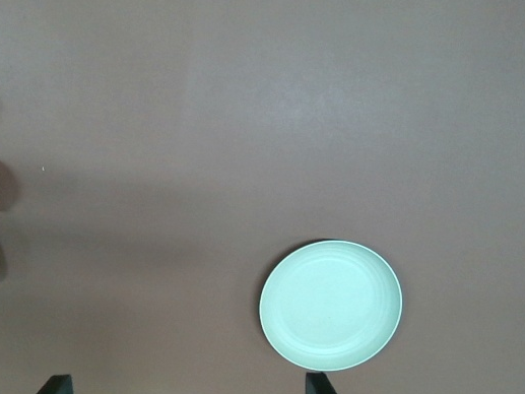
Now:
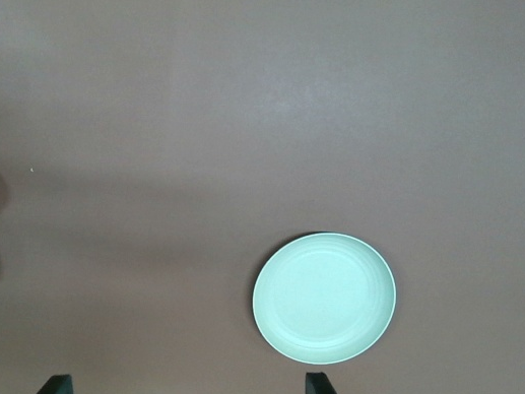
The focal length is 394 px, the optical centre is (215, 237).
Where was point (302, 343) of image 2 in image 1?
[307, 349]
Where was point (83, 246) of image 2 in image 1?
[92, 246]
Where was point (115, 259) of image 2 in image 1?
[123, 260]
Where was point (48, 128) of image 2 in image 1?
[61, 128]
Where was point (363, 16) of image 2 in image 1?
[378, 27]
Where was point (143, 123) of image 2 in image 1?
[156, 125]
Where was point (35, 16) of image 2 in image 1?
[52, 17]
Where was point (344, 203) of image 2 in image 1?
[354, 211]
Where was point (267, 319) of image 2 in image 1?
[273, 324]
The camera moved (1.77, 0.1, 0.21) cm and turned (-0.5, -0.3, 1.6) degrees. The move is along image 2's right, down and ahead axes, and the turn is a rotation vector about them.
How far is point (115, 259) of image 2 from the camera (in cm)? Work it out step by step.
In image 1: (123, 260)
Lens distortion: small
Without the rotation = (123, 260) rotated by (0.5, 0.3, -1.6) degrees = (126, 259)
Disparity in x = 126 − 115 = 11 px
Pixels from centre = 126 − 215 = -89 px
Depth = (focal length × move right − pixels from centre × move ahead) ÷ disparity = (394 × 1.77 − (-89) × 0.21) ÷ 11 = (697.38 − (-18.69)) ÷ 11 = 716.07 ÷ 11 = 65.1 cm
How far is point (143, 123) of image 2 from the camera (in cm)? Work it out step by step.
In image 1: (156, 125)
Lens distortion: small
Without the rotation = (156, 125) rotated by (0.5, 0.3, -1.6) degrees = (155, 123)
Disparity in x = 155 − 143 = 12 px
Pixels from centre = 155 − 215 = -60 px
Depth = (focal length × move right − pixels from centre × move ahead) ÷ disparity = (394 × 1.77 − (-60) × 0.21) ÷ 12 = (697.38 − (-12.6)) ÷ 12 = 709.98 ÷ 12 = 59.2 cm
